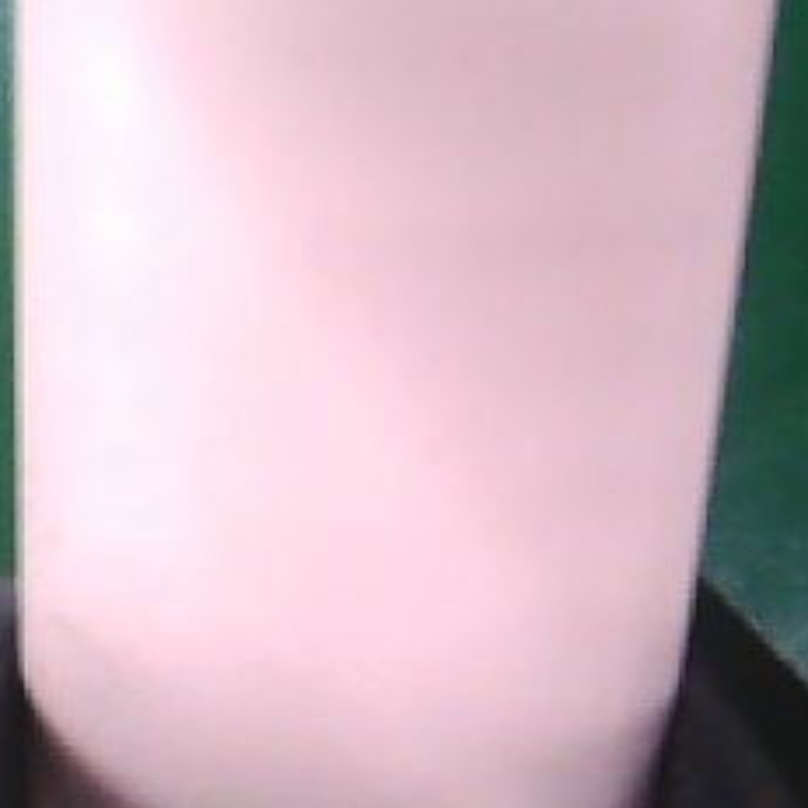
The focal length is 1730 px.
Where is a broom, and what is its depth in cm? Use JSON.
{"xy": [383, 253], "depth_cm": 8.3}
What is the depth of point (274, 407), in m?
0.086
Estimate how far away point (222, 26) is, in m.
0.080
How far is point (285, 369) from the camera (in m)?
0.086
